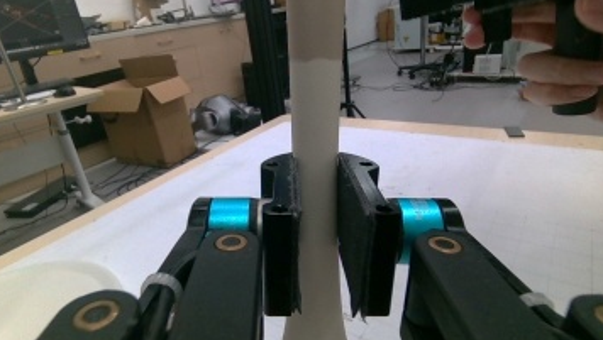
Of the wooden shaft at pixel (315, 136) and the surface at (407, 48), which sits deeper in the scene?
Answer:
The surface at (407, 48) is further away.
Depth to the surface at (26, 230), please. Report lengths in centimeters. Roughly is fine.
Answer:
I'd estimate 176 centimeters.
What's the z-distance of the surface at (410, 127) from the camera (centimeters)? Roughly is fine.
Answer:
66 centimeters from the camera.
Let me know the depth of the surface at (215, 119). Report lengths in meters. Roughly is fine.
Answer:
Roughly 2.58 meters.
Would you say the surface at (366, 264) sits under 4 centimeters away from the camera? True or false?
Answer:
False.
